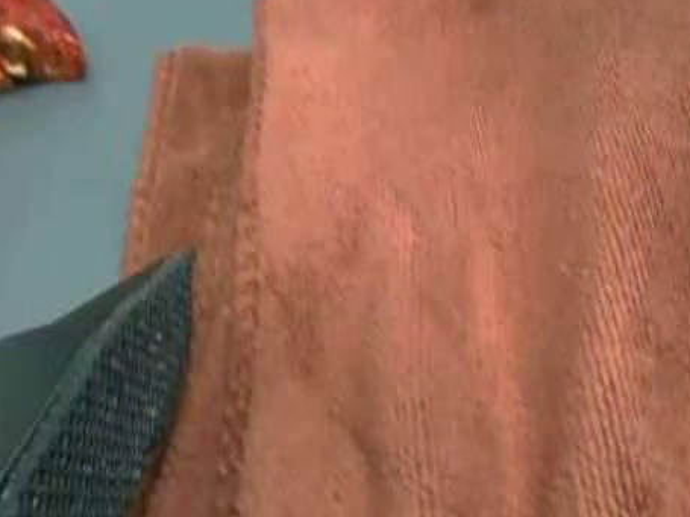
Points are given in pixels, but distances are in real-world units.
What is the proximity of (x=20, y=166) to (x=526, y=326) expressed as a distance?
16.0 cm

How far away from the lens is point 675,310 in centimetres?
11.7

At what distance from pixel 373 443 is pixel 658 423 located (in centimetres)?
4.3

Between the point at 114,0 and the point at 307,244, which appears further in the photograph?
the point at 114,0

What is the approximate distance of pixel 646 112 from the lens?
14.5cm

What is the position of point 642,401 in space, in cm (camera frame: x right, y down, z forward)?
(4.5, 1.6, 10.7)

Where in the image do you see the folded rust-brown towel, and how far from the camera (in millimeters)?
[525,331], 122 millimeters

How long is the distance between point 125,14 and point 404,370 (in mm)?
202

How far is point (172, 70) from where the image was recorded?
201 mm

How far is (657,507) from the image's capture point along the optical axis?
3.84 inches

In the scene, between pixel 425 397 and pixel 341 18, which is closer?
pixel 425 397

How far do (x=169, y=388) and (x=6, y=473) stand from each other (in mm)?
40

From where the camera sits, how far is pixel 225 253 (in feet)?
0.493

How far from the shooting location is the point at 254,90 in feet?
0.581

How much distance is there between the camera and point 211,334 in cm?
13.7

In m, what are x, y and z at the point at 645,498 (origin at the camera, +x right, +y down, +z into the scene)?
(0.041, 0.025, 0.098)

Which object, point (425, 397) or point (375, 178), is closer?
point (425, 397)

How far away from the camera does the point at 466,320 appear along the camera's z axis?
12.5 centimetres
